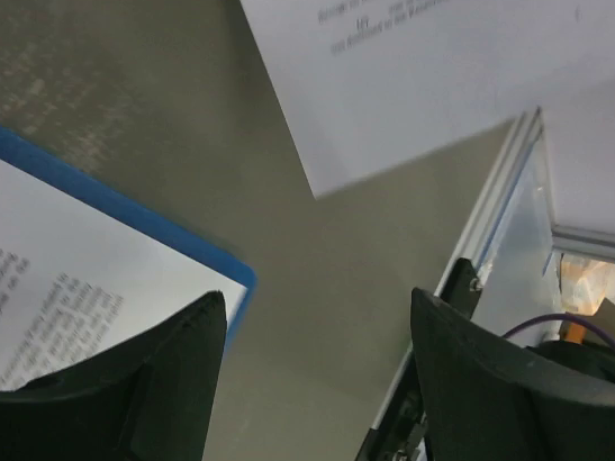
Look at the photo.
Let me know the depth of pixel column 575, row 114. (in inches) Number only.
19

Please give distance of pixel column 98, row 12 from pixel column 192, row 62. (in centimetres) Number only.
4

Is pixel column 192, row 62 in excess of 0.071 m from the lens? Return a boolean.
true

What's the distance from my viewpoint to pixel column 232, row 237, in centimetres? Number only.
20

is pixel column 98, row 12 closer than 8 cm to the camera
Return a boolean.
false

